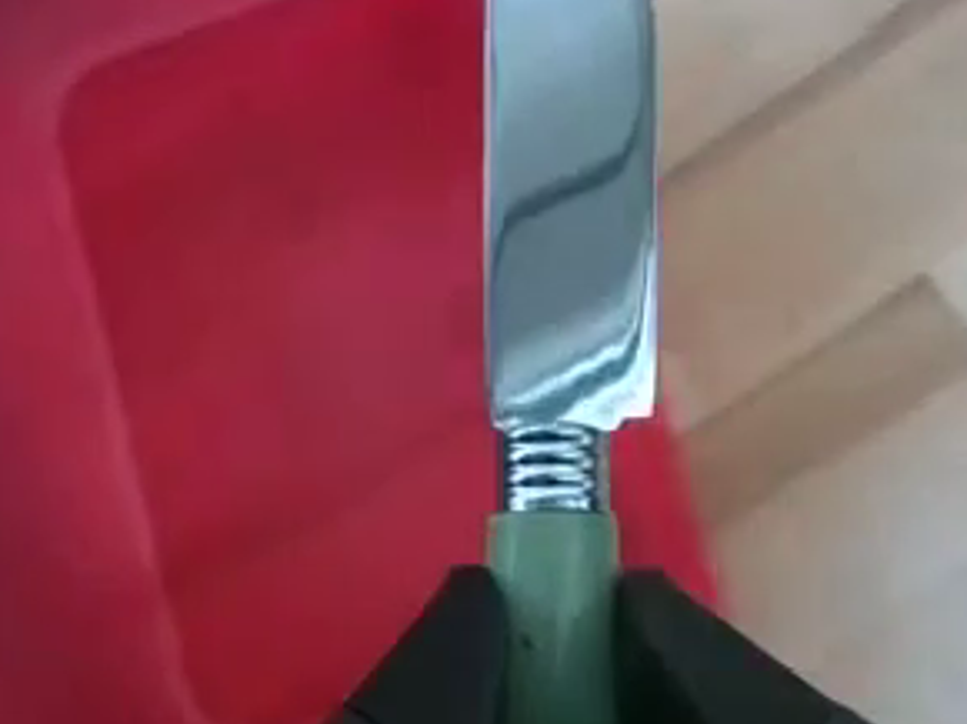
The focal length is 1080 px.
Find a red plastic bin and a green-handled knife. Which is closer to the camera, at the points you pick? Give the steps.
Red plastic bin: pixel (151, 1), depth ~ 25.8 cm
Green-handled knife: pixel (571, 55), depth ~ 11.2 cm
Compare the depths: 11.2 < 25.8
Closer: green-handled knife
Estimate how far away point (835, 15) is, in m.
0.239
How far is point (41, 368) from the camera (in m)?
0.244
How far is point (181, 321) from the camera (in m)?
0.257
